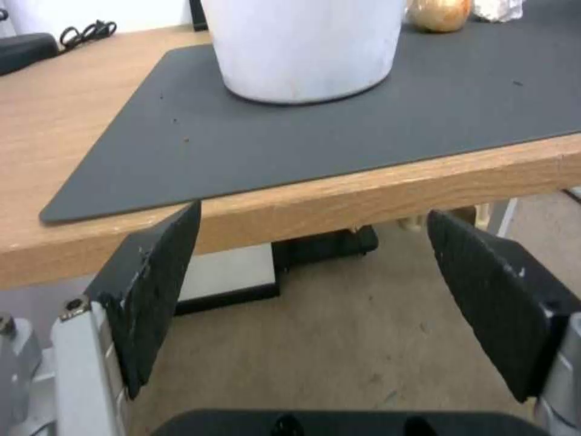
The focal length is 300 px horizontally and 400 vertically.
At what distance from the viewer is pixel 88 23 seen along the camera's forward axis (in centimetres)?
69.3

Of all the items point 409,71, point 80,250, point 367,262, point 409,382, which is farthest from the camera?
point 367,262

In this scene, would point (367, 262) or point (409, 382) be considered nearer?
point (409, 382)

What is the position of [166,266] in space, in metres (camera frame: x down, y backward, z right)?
(0.012, -0.099, -0.042)

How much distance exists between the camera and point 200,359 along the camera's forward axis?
39.11 inches

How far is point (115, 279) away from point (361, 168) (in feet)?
0.494

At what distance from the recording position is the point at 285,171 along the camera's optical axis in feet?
0.648

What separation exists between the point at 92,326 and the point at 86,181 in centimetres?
17.4

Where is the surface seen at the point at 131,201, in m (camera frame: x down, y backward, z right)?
(-0.008, -0.187, -0.101)

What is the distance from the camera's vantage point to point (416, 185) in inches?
7.25

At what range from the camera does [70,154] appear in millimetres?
247

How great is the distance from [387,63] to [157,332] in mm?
273

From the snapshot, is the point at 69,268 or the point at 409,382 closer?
the point at 69,268

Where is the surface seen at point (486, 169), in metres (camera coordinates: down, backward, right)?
(-0.023, -0.185, 0.123)

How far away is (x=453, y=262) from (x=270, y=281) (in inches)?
41.81

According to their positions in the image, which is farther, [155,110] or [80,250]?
[155,110]

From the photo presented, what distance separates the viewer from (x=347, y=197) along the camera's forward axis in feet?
0.597

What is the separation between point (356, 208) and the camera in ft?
0.610

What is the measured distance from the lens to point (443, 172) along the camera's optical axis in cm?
18.5

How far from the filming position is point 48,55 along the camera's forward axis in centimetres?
54.5

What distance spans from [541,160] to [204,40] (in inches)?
20.65

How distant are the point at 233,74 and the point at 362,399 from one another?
0.803 metres

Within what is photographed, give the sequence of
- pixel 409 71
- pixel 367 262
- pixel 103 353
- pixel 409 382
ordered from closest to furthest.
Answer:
pixel 103 353 < pixel 409 71 < pixel 409 382 < pixel 367 262
